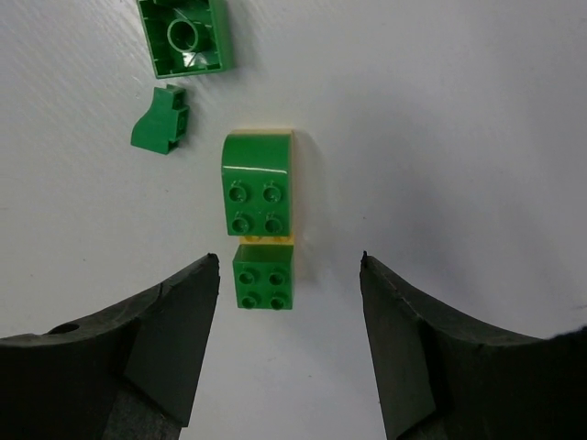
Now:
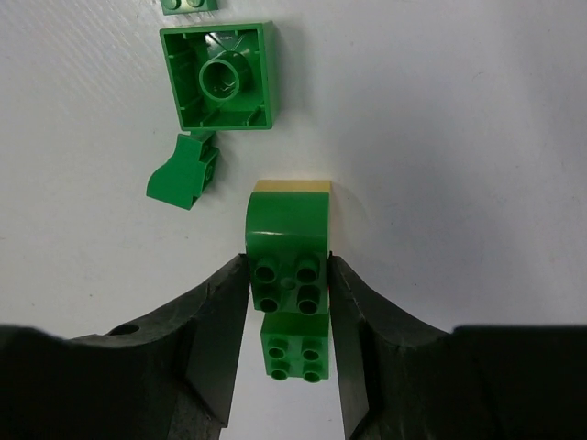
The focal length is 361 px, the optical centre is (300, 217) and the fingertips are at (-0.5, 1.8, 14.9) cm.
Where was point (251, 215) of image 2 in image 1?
[226, 153]
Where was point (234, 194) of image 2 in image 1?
[205, 146]
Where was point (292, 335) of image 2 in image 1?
[260, 263]
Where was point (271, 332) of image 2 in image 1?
[242, 260]
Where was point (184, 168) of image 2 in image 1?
[160, 116]
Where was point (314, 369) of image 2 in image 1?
[279, 295]
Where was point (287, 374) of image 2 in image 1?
[256, 303]
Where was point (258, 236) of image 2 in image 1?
[231, 169]
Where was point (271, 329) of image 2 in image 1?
[243, 258]
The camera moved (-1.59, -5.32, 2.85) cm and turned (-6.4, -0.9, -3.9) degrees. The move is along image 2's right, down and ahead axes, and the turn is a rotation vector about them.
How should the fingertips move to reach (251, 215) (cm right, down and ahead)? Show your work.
In image 1: (226, 153)
Lens distortion: small
Corrected for the turn = (226, 153) rotated by (6.4, 0.9, 3.9) degrees = (236, 106)
Disparity in y = 106 - 215 = -109 px
Pixels from centre = 106 - 217 = -111 px
Depth = (focal length * move down - pixels from centre * move ahead) / disparity = (361 * (-5.32) - (-111) * 2.85) / (-109) = (-1920.52 - (-316.35)) / (-109) = -1604.17 / (-109) = 14.7 cm
Right of the camera = (x - centre x) * depth / focal length = (251 - 300) * 14.7 / 361 = -2.0 cm
Down from the camera = (y - centre y) * depth / focal length = (215 - 217) * 14.7 / 361 = -0.1 cm
From the fingertips = (right, down, depth) - fingertips = (-2.0, -0.1, 14.7) - (-0.5, 1.8, 14.9) = (-1.5, -1.9, -0.2) cm
Between the fingers? maybe
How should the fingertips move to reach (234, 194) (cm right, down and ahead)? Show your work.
In image 1: (205, 146)
Lens distortion: small
Corrected for the turn = (205, 146) rotated by (6.4, 0.9, 3.9) degrees = (215, 97)
Disparity in y = 97 - 194 = -97 px
Pixels from centre = 97 - 217 = -120 px
Depth = (focal length * move down - pixels from centre * move ahead) / disparity = (361 * (-5.32) - (-120) * 2.85) / (-97) = (-1920.52 - (-342)) / (-97) = -1578.52 / (-97) = 16.3 cm
Right of the camera = (x - centre x) * depth / focal length = (234 - 300) * 16.3 / 361 = -3.0 cm
Down from the camera = (y - centre y) * depth / focal length = (194 - 217) * 16.3 / 361 = -1.0 cm
From the fingertips = (right, down, depth) - fingertips = (-3.0, -1.0, 16.3) - (-0.5, 1.8, 14.9) = (-2.5, -2.8, 1.4) cm
Between the fingers? no
